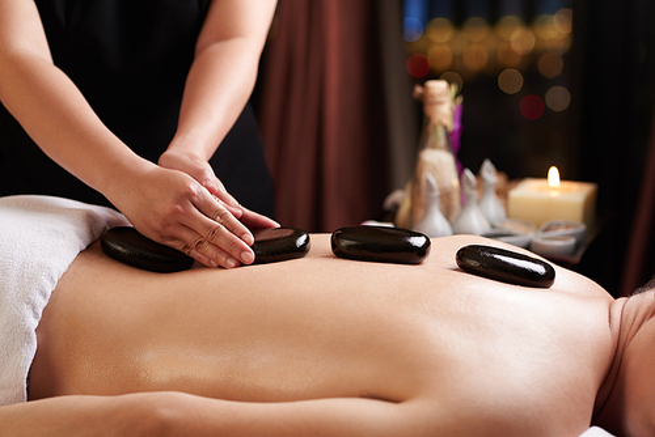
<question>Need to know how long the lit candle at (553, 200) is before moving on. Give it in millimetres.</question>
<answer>140 millimetres.</answer>
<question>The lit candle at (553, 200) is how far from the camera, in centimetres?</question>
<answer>130.1 centimetres.</answer>
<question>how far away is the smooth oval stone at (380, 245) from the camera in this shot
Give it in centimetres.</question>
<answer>82.5 centimetres.</answer>
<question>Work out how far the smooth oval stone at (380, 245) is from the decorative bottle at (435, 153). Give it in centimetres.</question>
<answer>46.7 centimetres.</answer>
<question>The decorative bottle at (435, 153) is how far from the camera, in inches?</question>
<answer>49.6 inches.</answer>
